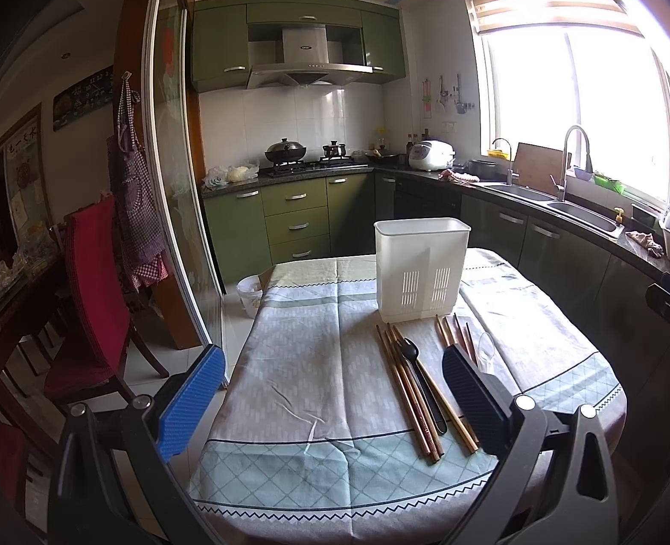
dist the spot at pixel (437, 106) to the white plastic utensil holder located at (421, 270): 200.5 cm
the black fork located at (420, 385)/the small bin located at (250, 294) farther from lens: the small bin
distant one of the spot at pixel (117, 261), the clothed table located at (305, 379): the spot at pixel (117, 261)
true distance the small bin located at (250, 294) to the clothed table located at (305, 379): 130.6 cm
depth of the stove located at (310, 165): 196.3 cm
